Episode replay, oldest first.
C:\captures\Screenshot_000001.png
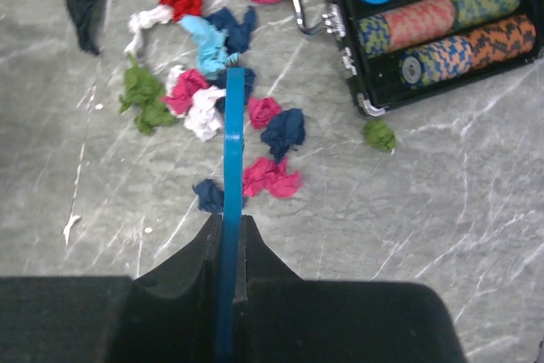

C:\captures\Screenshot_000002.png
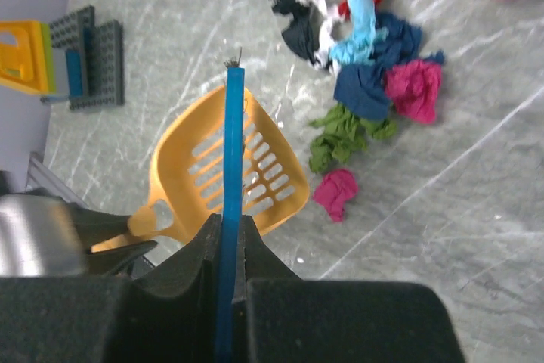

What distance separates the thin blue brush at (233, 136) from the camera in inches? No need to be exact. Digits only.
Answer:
6
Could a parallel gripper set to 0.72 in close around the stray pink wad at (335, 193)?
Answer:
No.
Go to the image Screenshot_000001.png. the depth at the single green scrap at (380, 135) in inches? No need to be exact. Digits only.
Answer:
14
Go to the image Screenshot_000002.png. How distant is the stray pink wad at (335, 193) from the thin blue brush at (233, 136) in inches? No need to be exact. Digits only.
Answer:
7
